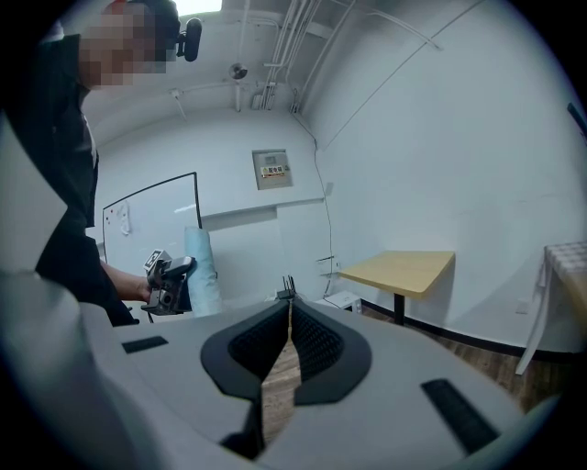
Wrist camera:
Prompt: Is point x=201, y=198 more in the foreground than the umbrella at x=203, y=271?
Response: no

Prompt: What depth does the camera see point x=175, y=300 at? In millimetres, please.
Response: about 249 mm

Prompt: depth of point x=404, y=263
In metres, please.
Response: about 0.744 m

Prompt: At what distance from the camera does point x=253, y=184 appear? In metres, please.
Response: about 1.576 m

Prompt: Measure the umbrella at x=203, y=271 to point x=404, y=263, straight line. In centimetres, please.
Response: about 102.8 cm

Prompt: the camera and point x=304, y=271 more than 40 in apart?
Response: yes

